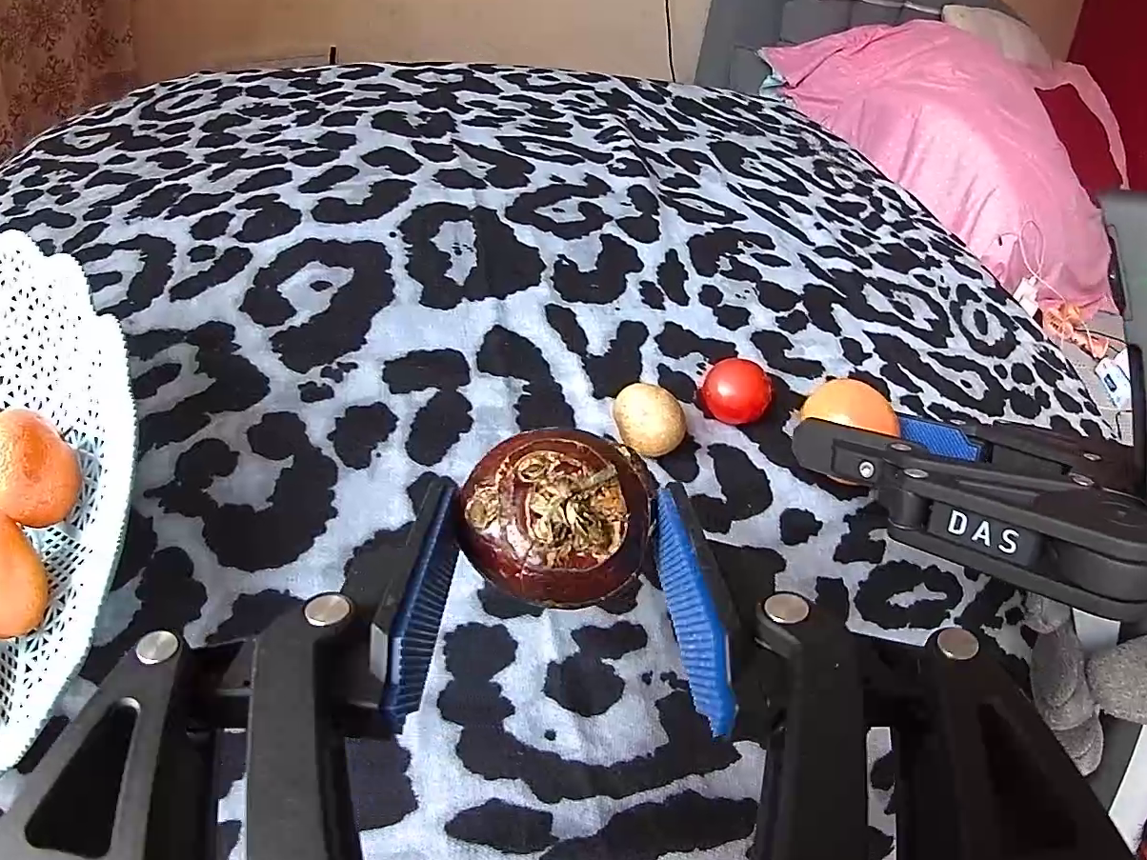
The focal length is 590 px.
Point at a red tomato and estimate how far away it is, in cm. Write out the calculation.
Pixel: (735, 388)
Opposite edges: (725, 359), (746, 422)
Size in pixels = √((746 - 725)² + (422 - 359)²) = 66 px
Real size ≈ 2.7 cm
Depth = focal length · real size / size in pixels = 590 · 2.7 / 66 = 24.1 cm
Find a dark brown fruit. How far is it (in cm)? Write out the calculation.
Pixel: (555, 504)
Opposite edges: (460, 518), (649, 518)
Size in pixels = 649 - 460 = 189 px
Real size ≈ 3.7 cm
Depth = focal length · real size / size in pixels = 590 · 3.7 / 189 = 11.6 cm
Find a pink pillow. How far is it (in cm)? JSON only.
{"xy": [926, 100], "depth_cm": 106.5}
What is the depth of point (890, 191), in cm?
45.6
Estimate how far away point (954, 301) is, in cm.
34.9
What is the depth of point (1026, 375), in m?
0.304
